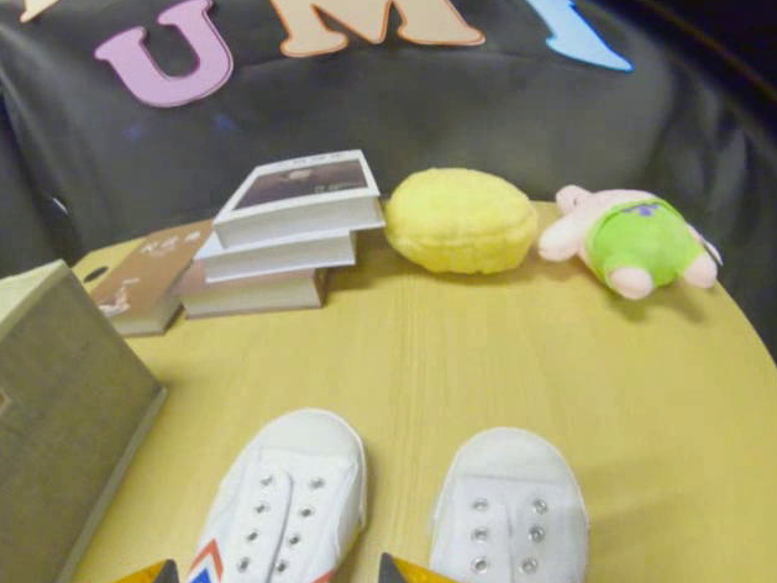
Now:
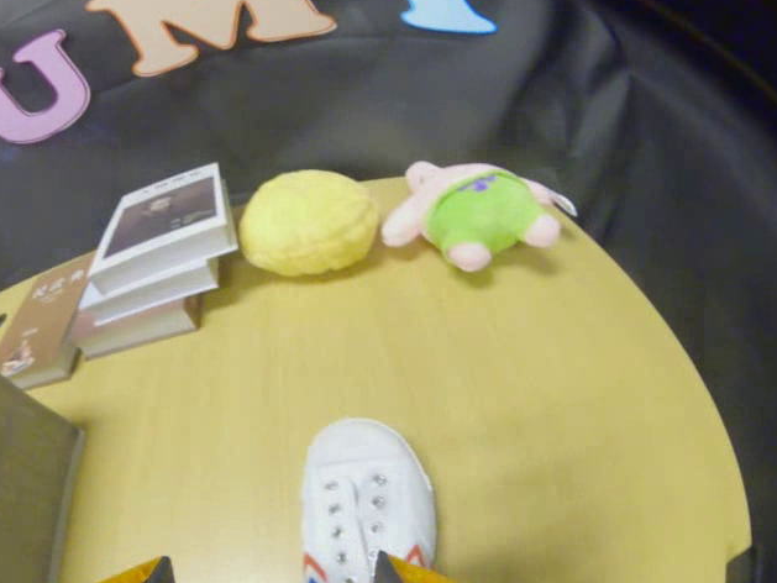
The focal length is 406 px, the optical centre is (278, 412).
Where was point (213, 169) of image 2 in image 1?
[357, 154]
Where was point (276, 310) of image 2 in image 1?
[413, 303]
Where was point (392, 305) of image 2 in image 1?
[541, 318]
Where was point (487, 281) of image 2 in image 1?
[640, 315]
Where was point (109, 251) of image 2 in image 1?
[240, 205]
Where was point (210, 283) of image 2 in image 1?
[348, 258]
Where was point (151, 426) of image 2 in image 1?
[247, 399]
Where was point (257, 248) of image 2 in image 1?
[405, 232]
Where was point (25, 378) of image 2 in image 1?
[114, 326]
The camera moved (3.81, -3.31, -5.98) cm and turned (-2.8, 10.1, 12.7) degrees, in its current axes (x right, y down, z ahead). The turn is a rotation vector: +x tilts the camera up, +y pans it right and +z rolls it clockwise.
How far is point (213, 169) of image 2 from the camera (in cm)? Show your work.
Match in image 1: (357, 154)
Lens distortion: too large to triangulate
Estimated depth ≈ 51.8 cm
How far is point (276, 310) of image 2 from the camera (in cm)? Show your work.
Match in image 1: (413, 303)
Lens distortion: too large to triangulate
Estimated depth ≈ 44.3 cm
